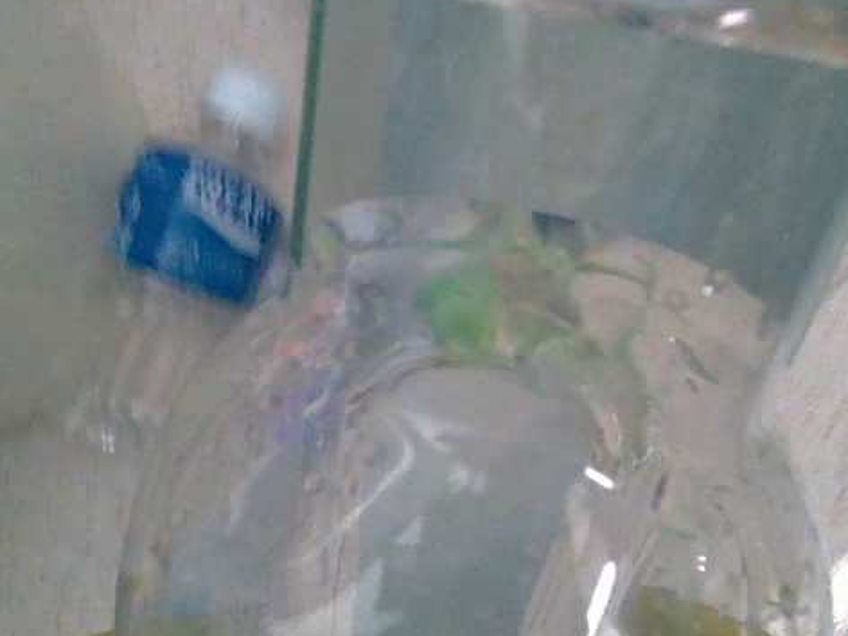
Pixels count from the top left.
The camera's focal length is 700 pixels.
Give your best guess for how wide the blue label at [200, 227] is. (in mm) About 60mm.
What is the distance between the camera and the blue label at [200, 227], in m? Roughly 0.266m.
